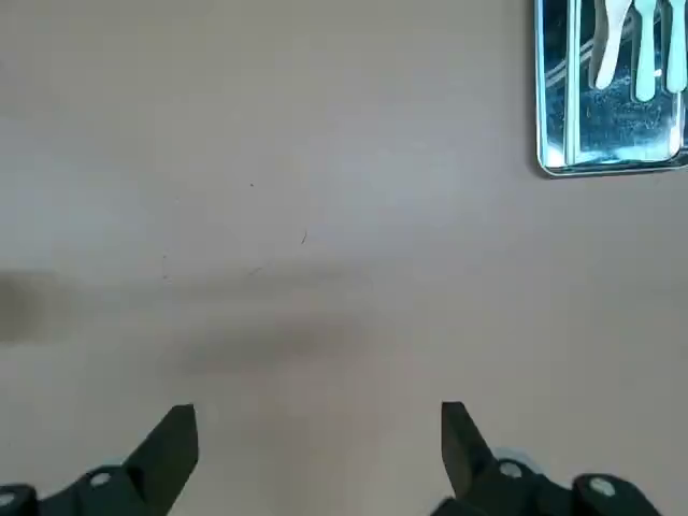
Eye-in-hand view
[INFO] the surface at (11, 337) camera range: 57.7 cm
[INFO] the surface at (302, 448) observed depth: 58.6 cm
[INFO] estimated 3D distance, the surface at (554, 333) to the surface at (357, 310): 26.9 cm
[INFO] the surface at (300, 467) ↔ the surface at (11, 337) distance: 44.5 cm
[INFO] the surface at (496, 221) ↔ the surface at (281, 15) distance: 38.5 cm
[INFO] the surface at (281, 15) depth from viewpoint: 52.7 cm
[INFO] depth of the surface at (554, 333): 56.2 cm
